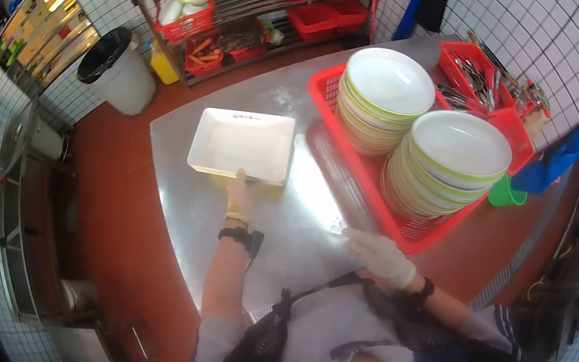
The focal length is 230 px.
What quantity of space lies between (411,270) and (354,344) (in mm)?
217

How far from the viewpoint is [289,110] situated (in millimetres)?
768

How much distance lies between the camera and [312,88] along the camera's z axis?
0.597 m

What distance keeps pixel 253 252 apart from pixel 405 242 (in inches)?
14.39

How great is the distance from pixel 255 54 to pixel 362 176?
5.123 ft

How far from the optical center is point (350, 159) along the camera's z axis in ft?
1.807

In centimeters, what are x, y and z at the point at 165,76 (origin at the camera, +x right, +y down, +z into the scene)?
(-103.1, -82.6, 153.8)

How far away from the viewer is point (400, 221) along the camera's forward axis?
679 mm

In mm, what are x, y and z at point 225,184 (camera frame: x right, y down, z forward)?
(-174, 10, 605)

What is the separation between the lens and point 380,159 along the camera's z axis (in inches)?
24.94

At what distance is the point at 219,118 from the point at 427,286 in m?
0.699

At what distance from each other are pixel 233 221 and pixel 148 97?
5.405ft

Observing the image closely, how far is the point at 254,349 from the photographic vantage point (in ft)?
0.791

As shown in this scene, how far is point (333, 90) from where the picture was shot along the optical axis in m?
0.690

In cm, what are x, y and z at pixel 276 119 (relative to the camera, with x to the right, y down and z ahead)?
(-4.1, -18.3, 67.3)

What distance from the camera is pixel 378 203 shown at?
0.512 metres

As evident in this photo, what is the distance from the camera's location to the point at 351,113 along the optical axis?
562 mm
